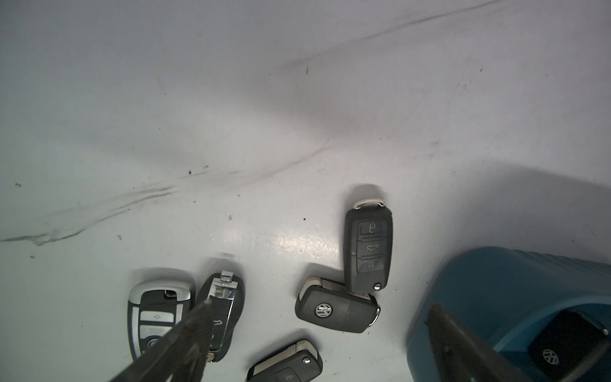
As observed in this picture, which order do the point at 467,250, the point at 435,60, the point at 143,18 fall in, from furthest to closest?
the point at 467,250
the point at 435,60
the point at 143,18

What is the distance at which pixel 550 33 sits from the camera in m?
0.128

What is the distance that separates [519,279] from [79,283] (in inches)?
11.72

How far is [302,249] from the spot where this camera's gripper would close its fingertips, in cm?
6.6

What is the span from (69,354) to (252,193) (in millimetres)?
194

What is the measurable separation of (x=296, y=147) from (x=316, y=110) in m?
0.024

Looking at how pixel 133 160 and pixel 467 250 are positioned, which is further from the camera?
pixel 467 250

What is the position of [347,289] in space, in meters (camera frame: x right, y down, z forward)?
(0.026, 0.069, 0.162)

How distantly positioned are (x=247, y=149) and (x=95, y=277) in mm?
138

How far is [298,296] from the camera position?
0.166 meters

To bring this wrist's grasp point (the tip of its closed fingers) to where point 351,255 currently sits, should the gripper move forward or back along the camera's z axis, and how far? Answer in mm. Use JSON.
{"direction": "forward", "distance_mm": 53}

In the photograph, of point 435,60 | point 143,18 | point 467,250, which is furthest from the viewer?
point 467,250

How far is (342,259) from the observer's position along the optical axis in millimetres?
168

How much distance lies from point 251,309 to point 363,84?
6.91 inches

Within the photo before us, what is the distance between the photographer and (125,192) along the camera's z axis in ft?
0.433

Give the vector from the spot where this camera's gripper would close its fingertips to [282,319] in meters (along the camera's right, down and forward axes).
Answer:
(-0.026, 0.052, 0.086)

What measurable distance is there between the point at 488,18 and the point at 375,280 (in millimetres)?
167

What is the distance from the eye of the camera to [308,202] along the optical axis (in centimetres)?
14.8

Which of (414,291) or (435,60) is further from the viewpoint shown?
(414,291)

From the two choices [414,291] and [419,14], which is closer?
[419,14]

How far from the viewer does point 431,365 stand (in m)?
0.164

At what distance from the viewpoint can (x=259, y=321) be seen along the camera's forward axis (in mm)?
179

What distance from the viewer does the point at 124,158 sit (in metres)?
0.125

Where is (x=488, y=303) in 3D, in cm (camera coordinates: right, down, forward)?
(11.5, 6.9, 13.9)

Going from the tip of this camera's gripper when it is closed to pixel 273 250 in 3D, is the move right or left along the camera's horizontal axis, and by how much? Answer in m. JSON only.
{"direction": "left", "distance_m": 0.029}

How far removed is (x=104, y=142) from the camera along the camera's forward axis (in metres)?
0.121

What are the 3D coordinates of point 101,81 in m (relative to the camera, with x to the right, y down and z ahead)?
(-0.111, -0.054, 0.112)
